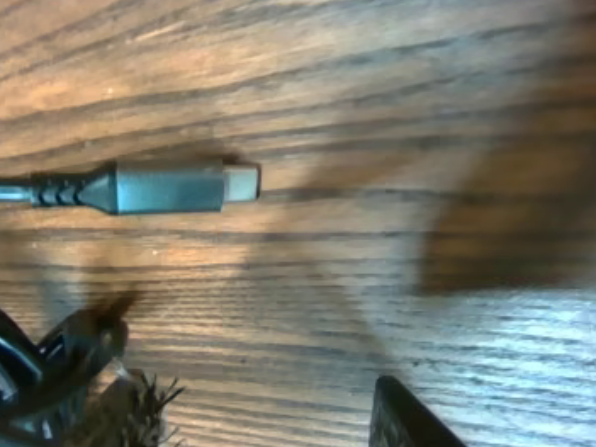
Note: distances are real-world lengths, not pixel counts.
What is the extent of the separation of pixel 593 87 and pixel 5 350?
0.458ft

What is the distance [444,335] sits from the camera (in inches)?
4.43

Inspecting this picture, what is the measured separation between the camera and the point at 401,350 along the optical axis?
0.387ft

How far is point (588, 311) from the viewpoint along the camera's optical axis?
99 mm

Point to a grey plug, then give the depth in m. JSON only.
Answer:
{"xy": [184, 186], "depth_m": 0.115}

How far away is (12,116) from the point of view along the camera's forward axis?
0.13 m

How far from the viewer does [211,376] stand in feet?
0.47

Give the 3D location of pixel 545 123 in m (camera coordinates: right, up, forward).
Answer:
(0.039, 0.016, 0.089)

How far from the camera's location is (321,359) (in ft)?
0.42

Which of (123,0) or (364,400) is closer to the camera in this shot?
(123,0)

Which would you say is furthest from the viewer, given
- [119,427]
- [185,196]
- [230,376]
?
[230,376]

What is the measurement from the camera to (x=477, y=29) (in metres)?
0.09

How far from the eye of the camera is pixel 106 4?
0.356 ft

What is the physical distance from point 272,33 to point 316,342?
0.07 meters

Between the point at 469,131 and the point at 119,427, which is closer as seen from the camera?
the point at 119,427

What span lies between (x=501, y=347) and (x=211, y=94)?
2.96 inches

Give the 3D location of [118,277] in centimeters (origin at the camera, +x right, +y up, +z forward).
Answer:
(-4.7, -1.4, 14.1)

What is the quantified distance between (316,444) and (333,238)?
5.9 centimetres
